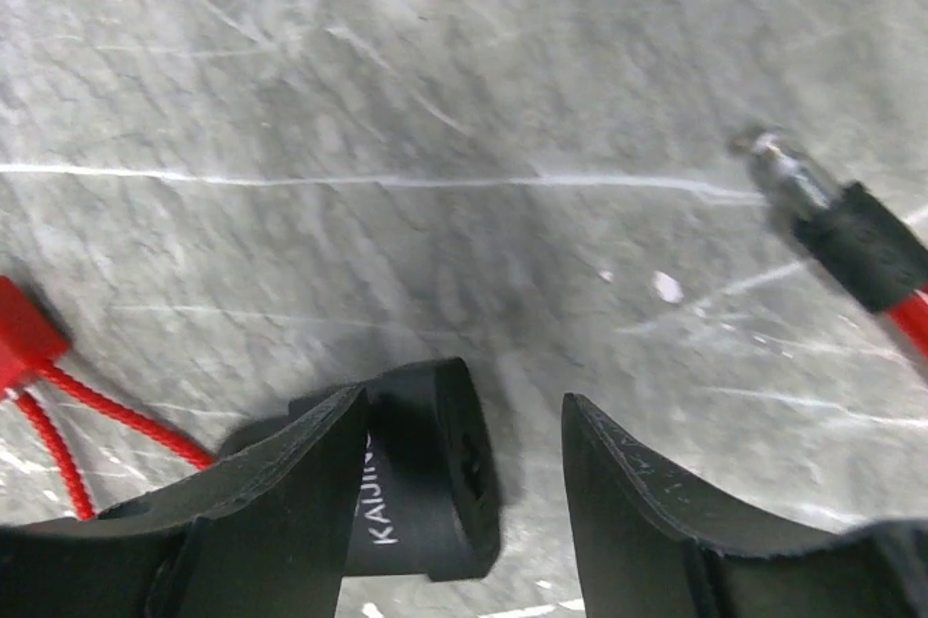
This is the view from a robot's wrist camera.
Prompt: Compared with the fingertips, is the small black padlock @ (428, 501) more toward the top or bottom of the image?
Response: bottom

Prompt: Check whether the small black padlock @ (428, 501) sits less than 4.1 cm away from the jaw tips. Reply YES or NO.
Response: YES

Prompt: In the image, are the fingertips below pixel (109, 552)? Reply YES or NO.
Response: NO

